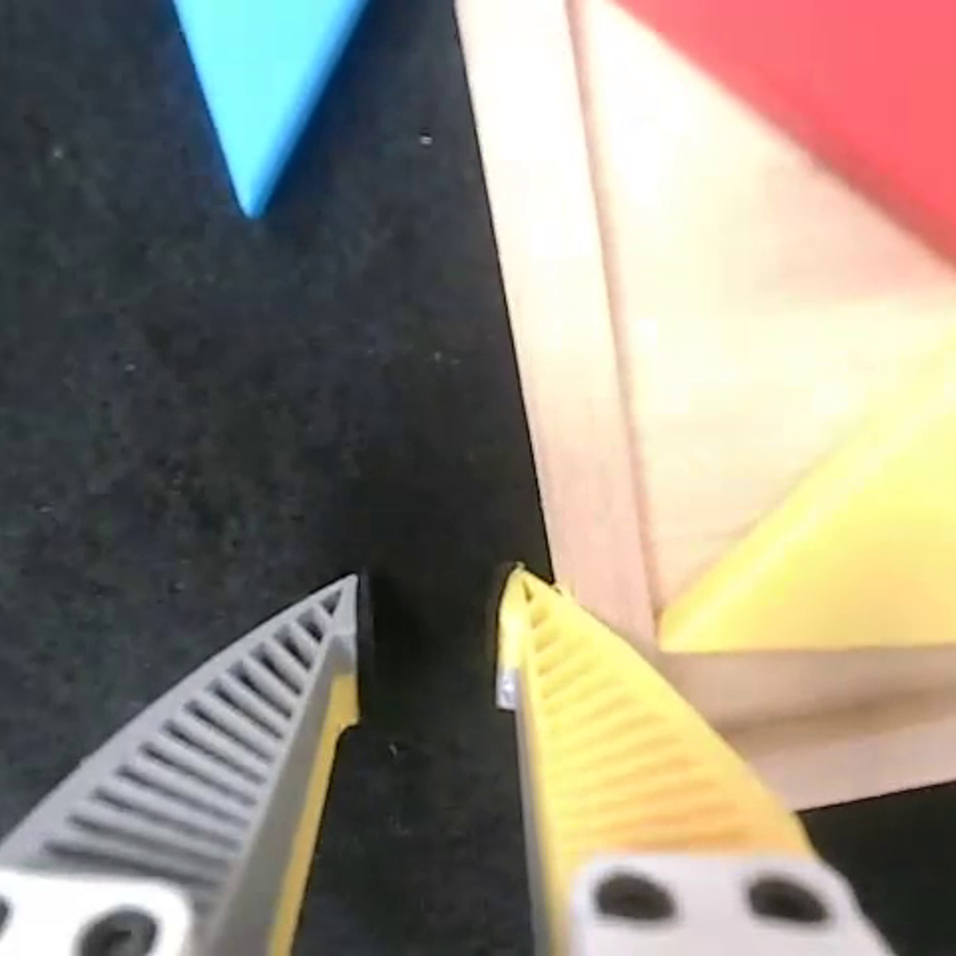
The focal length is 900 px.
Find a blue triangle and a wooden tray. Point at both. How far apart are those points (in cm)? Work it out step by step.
Blue triangle: at (263, 54), depth ≈ 9.4 cm
Wooden tray: at (716, 307), depth ≈ 11.0 cm
Offset across the image ≈ 5.7 cm
Depth offset = 11.0 − 9.4 = 1.6 cm
Distance = √(offset across the image² + depth offset²) = √(5.7² + 1.6²) = 5.9 cm
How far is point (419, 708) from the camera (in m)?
0.12
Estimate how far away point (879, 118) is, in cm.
9.9
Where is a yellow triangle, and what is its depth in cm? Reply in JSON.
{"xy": [927, 536], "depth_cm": 11.3}
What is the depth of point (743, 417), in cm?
11.4
